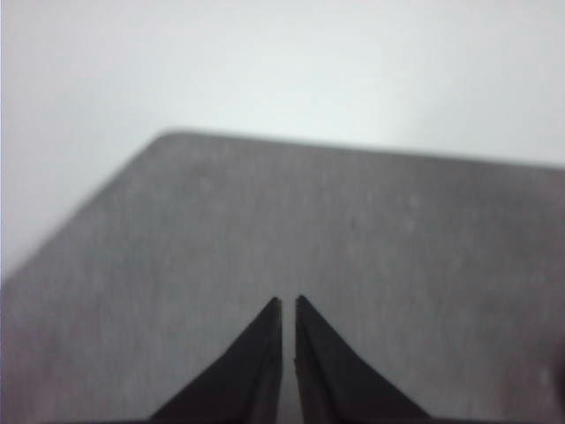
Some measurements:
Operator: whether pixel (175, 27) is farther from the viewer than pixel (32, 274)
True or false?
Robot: True.
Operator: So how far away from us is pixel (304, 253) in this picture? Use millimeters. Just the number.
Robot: 463
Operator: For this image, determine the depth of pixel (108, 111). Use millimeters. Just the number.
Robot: 734
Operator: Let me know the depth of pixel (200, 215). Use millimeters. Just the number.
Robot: 515
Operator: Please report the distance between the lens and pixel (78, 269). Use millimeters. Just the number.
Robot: 411
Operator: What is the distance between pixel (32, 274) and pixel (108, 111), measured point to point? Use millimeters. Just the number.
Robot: 420
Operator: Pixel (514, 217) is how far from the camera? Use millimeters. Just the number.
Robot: 571
